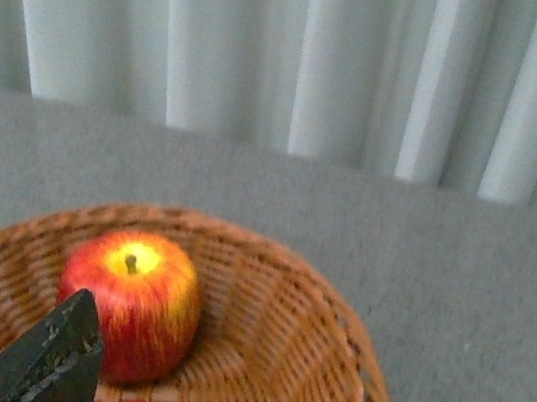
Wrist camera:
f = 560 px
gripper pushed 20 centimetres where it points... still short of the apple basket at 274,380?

Nope

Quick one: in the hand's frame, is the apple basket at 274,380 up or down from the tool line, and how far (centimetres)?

down 16.6

